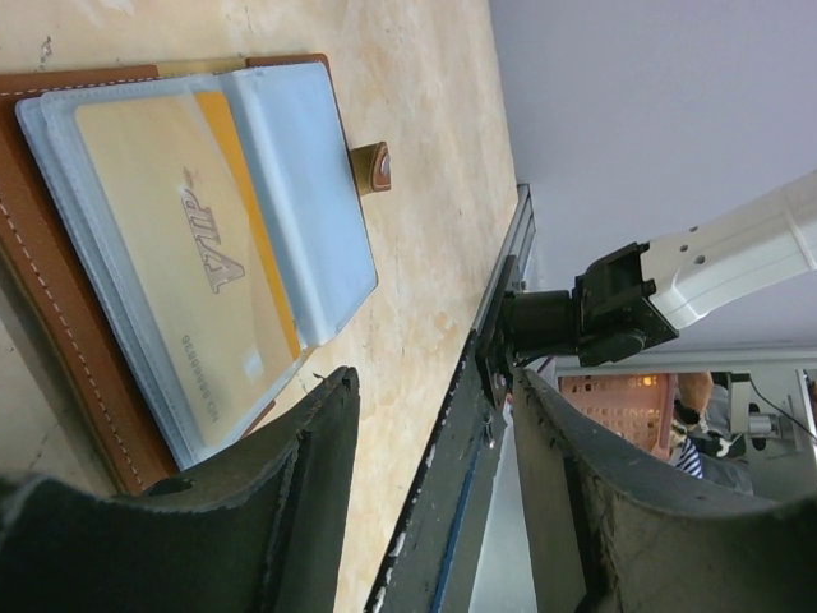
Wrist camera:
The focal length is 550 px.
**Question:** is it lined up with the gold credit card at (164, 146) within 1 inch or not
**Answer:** Nope

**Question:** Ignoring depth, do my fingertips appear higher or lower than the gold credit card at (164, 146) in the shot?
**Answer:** The fingertips are lower in the shot.

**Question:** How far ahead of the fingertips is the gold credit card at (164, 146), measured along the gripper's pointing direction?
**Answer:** I'd say 1.4 inches.

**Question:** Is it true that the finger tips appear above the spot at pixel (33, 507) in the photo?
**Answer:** Yep.

